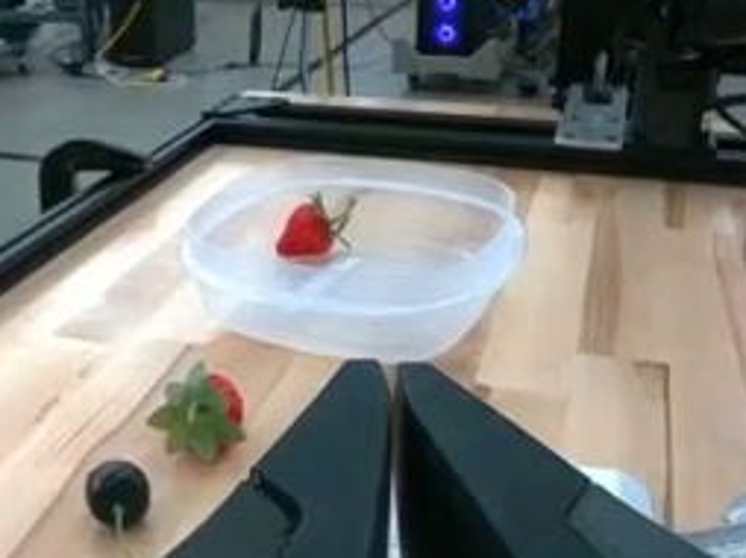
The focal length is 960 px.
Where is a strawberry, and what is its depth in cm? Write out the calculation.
Pixel: (198, 415)
Opposite edges: (169, 441), (236, 389)
Size in the image = √((236 − 169)² + (441 − 389)²) = 85 px
True size ≈ 3.5 cm
Distance = focal length × true size ÷ size in the image = 960 × 3.5 ÷ 85 = 39.5 cm
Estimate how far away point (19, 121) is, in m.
3.463
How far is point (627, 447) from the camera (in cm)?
39.9
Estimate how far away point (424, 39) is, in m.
3.468
